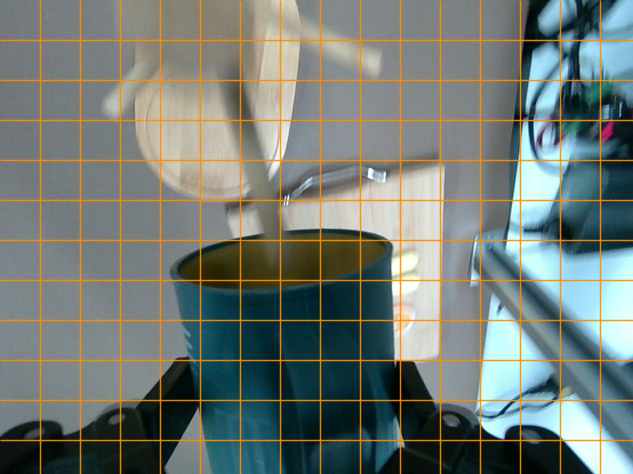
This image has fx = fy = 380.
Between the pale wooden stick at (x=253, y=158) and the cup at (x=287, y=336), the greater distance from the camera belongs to the pale wooden stick.
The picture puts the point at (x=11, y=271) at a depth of 16.0 inches.
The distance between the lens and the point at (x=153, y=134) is 13.7 inches.
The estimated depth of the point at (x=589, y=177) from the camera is 17.6 inches.
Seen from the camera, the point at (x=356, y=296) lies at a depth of 4.4 inches.
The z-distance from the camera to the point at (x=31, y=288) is 16.6 inches.
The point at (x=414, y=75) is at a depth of 14.6 inches.
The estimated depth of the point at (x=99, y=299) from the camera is 17.7 inches.
